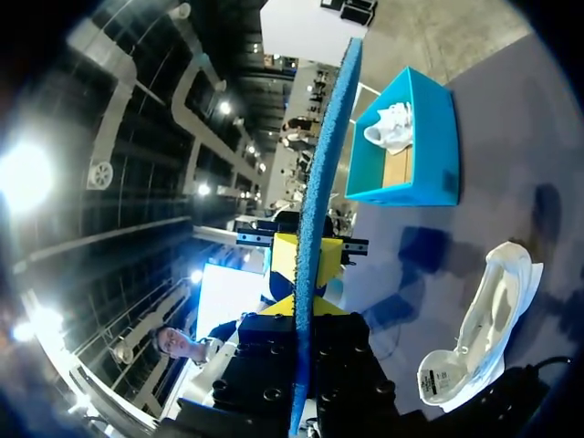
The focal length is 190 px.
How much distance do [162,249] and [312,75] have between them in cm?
765.7

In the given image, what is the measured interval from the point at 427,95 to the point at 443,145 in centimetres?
12.0

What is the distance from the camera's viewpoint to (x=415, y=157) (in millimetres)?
282

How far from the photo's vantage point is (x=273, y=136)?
7.07 m

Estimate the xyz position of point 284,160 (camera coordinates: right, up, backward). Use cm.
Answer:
(-76.9, 239.8, -687.9)

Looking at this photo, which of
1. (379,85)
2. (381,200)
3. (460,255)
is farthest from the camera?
(379,85)

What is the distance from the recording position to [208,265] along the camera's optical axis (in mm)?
1784

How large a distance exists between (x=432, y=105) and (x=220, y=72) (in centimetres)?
734.9

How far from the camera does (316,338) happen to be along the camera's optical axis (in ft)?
0.24

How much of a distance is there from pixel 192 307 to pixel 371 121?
26.147 feet

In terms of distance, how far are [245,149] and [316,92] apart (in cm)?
356.1

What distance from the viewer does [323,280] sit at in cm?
10.7

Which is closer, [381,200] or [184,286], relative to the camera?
[381,200]

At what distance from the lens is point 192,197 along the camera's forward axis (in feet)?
18.88

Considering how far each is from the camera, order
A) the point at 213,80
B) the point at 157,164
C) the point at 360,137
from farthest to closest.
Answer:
the point at 213,80, the point at 157,164, the point at 360,137

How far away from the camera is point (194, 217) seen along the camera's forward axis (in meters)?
6.13

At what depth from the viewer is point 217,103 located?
5340 millimetres

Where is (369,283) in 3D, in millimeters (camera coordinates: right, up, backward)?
(233, -214, -648)

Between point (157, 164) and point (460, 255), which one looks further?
point (157, 164)

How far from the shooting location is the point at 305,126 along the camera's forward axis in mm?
4673

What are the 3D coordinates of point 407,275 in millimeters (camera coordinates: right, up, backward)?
(272, -134, -446)

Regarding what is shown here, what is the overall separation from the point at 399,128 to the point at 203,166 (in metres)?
6.91

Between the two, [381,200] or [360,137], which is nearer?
[381,200]
